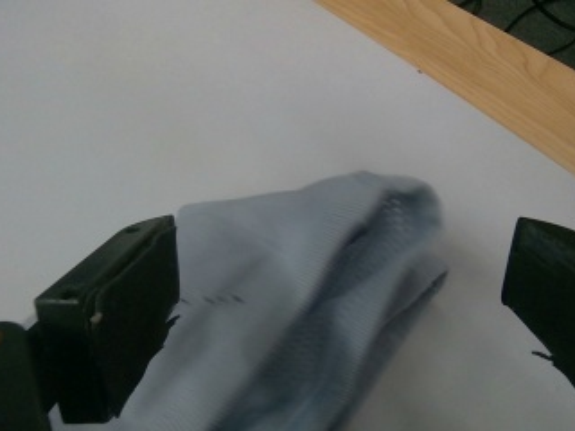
The surface at (534, 90) is at a depth of 261 mm.
Of the pair the surface at (477, 185) and the surface at (144, 106), the one farther out is the surface at (144, 106).
Of the surface at (268, 180) and the wooden strip @ (530, 99), the lower depth value goes to the surface at (268, 180).
The 3D distance between the wooden strip @ (530, 99) and the surface at (67, 139) comes to 304 mm.
